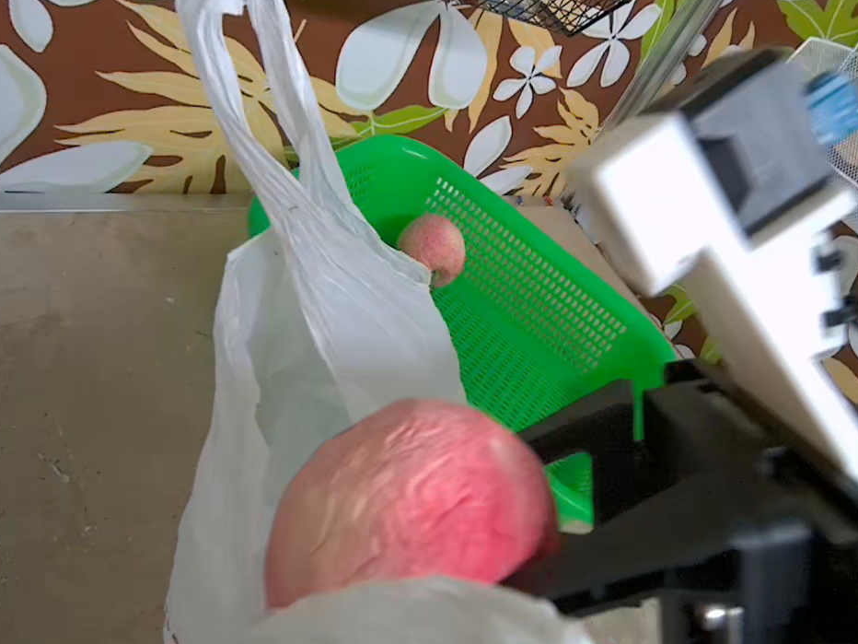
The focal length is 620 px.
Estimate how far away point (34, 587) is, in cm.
33.4
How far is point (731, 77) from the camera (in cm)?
12.1
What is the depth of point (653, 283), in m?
0.13
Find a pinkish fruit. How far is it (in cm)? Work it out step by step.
Pixel: (434, 242)
Endpoints: (413, 221), (460, 273)
Span in pixels = √((460 - 413)² + (273 - 221)²) = 70 px
Real span ≈ 6.8 cm
Depth = focal length · real span / span in pixels = 620 · 6.8 / 70 = 60.2 cm
